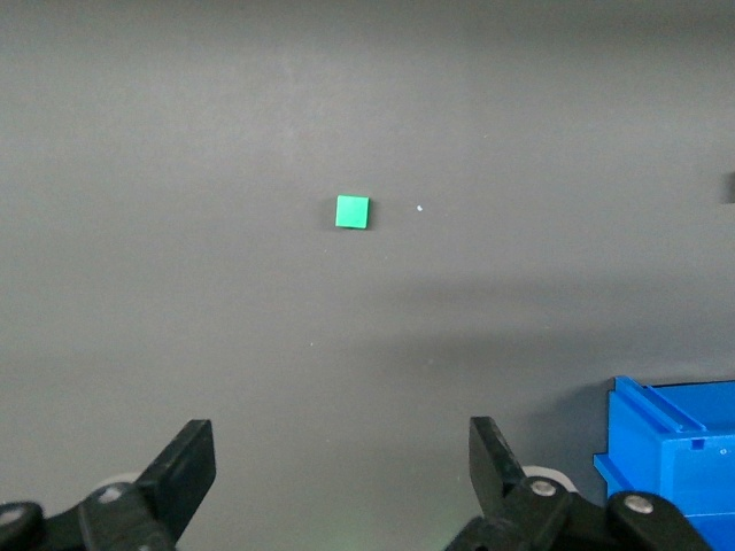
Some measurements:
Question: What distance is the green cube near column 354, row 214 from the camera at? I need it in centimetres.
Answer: 52.1 cm

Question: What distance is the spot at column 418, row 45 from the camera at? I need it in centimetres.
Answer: 51.2 cm

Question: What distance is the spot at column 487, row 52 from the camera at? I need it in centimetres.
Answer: 51.2 cm

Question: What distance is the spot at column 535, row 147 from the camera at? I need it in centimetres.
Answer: 53.4 cm

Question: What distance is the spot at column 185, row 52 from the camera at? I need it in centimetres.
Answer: 51.7 cm

